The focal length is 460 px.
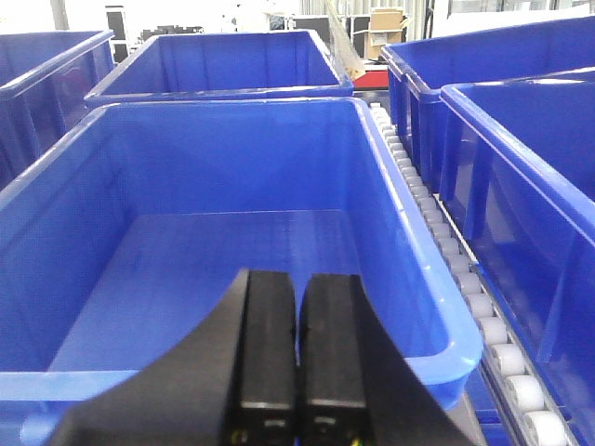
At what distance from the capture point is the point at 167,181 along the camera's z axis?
60.7 centimetres

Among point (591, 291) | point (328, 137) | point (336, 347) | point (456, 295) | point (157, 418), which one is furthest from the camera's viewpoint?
point (328, 137)

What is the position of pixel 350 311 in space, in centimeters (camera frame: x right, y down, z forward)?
(1.4, 2.3, 9.9)

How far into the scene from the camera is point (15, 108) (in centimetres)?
66.2

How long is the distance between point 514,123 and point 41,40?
96.6 cm

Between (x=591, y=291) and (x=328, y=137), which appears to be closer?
(x=591, y=291)

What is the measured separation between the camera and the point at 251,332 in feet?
0.306

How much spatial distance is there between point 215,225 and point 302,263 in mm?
142

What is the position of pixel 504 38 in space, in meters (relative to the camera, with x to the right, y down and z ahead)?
(0.420, -0.317, 0.895)

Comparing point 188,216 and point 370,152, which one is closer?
point 370,152

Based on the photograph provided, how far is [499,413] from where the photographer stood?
1.302 feet

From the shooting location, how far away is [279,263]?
1.754 feet

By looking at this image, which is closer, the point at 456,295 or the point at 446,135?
the point at 456,295

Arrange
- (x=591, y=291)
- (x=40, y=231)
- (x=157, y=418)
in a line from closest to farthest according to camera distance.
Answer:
(x=157, y=418) < (x=591, y=291) < (x=40, y=231)

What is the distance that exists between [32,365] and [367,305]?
37.9 cm

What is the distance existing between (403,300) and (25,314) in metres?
0.298

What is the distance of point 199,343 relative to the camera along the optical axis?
0.278 feet

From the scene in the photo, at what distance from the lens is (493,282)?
506 millimetres

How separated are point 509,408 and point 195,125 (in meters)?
0.442

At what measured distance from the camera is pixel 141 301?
0.484 metres

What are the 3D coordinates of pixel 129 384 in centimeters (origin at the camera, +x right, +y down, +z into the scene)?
(-2.4, 2.7, 6.9)

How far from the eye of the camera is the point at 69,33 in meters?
1.004

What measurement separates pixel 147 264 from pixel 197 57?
61.3 cm
